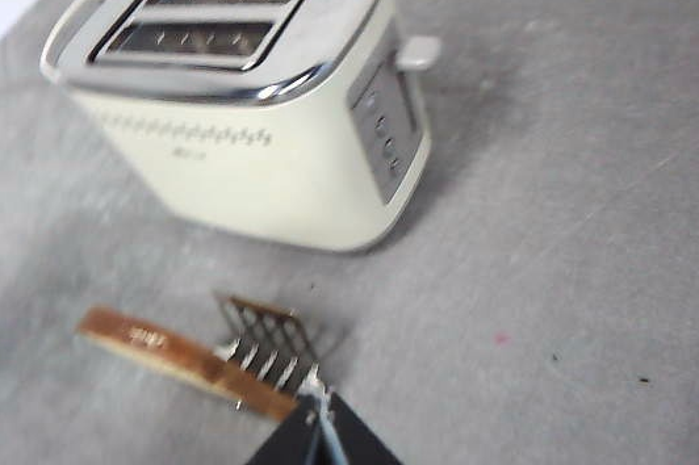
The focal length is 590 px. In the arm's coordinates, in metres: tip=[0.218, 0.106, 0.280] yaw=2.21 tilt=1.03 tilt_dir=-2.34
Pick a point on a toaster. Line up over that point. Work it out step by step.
Toaster: pixel (259, 139)
Spot straight below the gripper: below the picture
Error right in the picture ≈ -0.074 m
Error up in the picture ≈ 0.257 m
Picture right, in the arm's axes = (cos(yaw), sin(yaw)) = (cos(2.21), sin(2.21)) = (-0.597, 0.803)
Picture up, in the arm's axes = (-sin(yaw), cos(yaw)) = (-0.803, -0.597)
Move = error right × picture right + error up × picture up = -0.074 × (-0.597, 0.803) + 0.257 × (-0.803, -0.597) = (-0.162, -0.213) m
Goal = tip + move = (0.218, 0.106) + (-0.162, -0.213) = (0.056, -0.107) m
Length of the move = √((-0.162)² + (-0.213)²) = 0.268 m
Lined up to begin with (within 0.02 m)? 0.268 ≥ 0.02, so no
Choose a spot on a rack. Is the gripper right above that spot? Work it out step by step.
Rack: pixel (262, 339)
Spot straight below the gripper: below the picture
Error right in the picture ≈ -0.121 m
Error up in the picture ≈ 0.204 m
Picture right, in the arm's axes = (cos(yaw), sin(yaw)) = (cos(2.21), sin(2.21)) = (-0.597, 0.803)
Picture up, in the arm's axes = (-sin(yaw), cos(yaw)) = (-0.803, -0.597)
Move = error right × picture right + error up × picture up = -0.121 × (-0.597, 0.803) + 0.204 × (-0.803, -0.597) = (-0.092, -0.219) m
Goal = tip + move = (0.218, 0.106) + (-0.092, -0.219) = (0.126, -0.113) m
Length of the move = √((-0.092)² + (-0.219)²) = 0.238 m
Lined up (within 0.02 m)? 0.238 ≥ 0.02, so no
